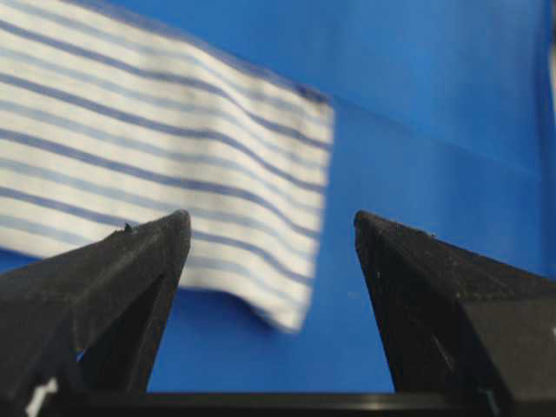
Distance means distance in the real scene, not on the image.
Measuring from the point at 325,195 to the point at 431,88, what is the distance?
12.2 centimetres

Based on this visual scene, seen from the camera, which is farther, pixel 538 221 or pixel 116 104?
pixel 538 221

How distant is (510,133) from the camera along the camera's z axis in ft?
1.29

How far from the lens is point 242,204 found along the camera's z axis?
0.923 ft

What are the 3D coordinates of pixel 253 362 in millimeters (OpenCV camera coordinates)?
(-7, 78, 272)

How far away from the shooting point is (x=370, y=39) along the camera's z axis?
362mm

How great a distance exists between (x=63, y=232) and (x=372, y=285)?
0.474 feet

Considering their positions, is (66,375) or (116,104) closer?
(66,375)

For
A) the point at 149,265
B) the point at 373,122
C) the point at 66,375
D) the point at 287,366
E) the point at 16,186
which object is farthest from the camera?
the point at 373,122

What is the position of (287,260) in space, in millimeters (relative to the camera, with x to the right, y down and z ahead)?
(10, 28, 282)

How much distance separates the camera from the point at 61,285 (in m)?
0.10

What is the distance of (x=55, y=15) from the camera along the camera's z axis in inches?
10.03

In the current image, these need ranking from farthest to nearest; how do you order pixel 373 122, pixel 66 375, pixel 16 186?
pixel 373 122
pixel 16 186
pixel 66 375

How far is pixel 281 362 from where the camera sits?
0.913 feet

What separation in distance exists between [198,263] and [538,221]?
0.25m

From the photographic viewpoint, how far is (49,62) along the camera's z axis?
0.25 metres

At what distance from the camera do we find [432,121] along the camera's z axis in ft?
1.20

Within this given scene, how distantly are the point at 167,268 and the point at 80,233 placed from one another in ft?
0.36

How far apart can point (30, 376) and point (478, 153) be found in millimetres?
347

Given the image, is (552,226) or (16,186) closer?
(16,186)

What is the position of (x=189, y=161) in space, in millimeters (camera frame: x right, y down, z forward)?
(-39, -22, 275)

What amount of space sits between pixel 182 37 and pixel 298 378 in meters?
0.19

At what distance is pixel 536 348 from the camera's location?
0.09 meters
